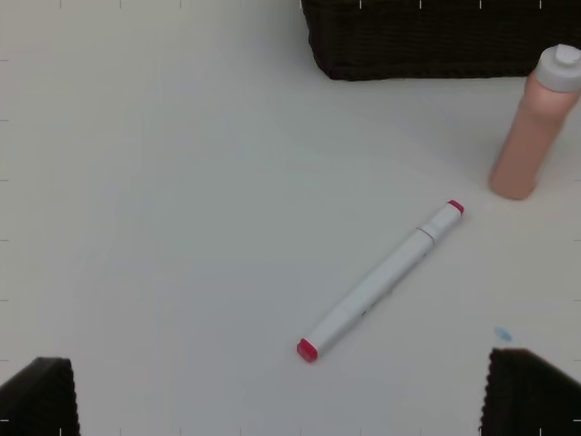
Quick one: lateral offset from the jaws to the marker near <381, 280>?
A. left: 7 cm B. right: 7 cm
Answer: B
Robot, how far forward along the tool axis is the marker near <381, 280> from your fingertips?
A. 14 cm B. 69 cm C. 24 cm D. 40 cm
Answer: C
